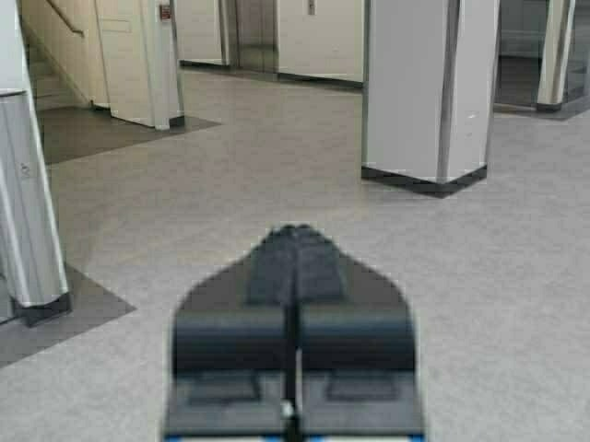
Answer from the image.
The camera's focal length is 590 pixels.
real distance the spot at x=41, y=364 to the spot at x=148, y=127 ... 3.55 m
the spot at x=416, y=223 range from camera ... 3.22 m
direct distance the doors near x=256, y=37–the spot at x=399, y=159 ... 4.93 m
